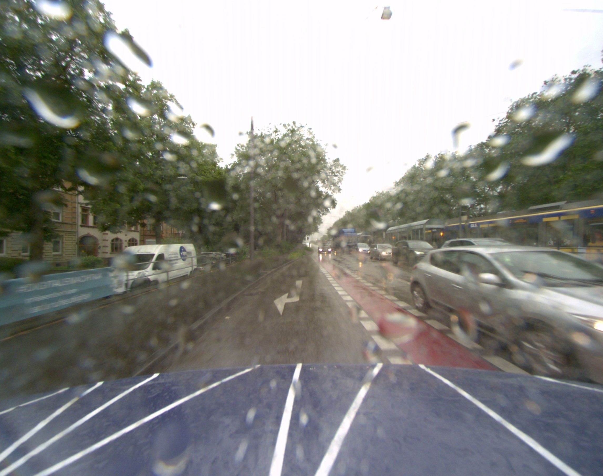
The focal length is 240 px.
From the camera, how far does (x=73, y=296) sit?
16.0ft

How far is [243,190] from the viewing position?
32.2m

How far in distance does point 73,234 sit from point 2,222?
17506 mm

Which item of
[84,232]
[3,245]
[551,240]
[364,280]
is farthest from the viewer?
[84,232]

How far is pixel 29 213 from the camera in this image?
45.4 ft

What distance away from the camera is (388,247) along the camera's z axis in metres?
21.7

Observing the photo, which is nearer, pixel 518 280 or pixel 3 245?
pixel 518 280

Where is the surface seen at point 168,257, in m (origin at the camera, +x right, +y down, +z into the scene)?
(-6.86, 0.99, 12.25)

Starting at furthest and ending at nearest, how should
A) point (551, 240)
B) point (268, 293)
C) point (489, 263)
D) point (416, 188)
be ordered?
point (416, 188), point (551, 240), point (268, 293), point (489, 263)

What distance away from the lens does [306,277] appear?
11.8 m

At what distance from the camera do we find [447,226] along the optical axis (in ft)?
60.2

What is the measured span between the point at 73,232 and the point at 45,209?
17300mm

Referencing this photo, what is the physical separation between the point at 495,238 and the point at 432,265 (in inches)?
542

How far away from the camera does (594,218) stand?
32.9ft

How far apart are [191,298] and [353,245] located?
29.5 meters

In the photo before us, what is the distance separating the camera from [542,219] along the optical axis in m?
12.2

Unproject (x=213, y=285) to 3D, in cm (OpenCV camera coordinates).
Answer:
(-333, 180, 890)

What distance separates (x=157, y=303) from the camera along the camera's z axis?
249 inches

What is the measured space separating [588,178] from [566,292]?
1230 inches

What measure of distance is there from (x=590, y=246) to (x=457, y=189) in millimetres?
33064

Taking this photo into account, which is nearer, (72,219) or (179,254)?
(179,254)

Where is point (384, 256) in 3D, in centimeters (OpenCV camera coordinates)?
(676, 154, 1944)

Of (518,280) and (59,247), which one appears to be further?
(59,247)
